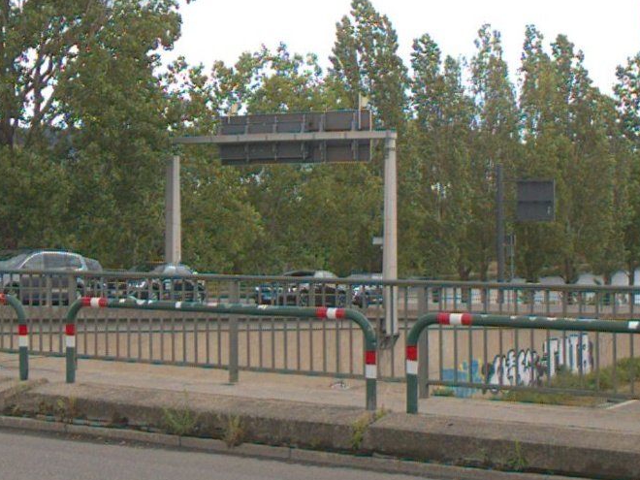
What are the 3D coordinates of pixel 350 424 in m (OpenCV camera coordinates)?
(0.21, 1.23, 11.11)

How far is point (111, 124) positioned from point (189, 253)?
39.3 feet

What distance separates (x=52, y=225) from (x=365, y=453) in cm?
5141

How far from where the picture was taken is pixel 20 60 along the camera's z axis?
70878mm

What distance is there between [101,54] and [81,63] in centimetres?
355

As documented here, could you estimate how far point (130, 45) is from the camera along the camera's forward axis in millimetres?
61085

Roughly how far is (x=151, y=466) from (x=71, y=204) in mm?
52726

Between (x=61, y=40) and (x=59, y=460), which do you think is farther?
(x=61, y=40)

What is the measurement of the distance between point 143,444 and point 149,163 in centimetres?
5184

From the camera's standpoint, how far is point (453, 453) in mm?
10651

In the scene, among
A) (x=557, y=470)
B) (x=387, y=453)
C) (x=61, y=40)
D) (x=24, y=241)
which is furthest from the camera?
(x=24, y=241)

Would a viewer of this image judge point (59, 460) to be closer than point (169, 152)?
Yes

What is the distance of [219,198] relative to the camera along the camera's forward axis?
7586cm

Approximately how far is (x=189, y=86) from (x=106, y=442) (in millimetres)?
67733

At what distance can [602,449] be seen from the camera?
10.2m

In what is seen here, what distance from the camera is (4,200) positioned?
2364 inches

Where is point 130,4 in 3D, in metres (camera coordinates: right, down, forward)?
(-7.55, -8.96, 61.92)

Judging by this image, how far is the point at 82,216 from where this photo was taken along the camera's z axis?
204ft

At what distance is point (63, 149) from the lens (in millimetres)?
65780

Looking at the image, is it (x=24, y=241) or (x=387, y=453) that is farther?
(x=24, y=241)

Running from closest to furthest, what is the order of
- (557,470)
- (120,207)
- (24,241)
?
(557,470)
(120,207)
(24,241)

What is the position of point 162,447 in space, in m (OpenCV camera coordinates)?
(-1.20, 1.51, 11.92)

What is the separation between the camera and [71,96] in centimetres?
6160
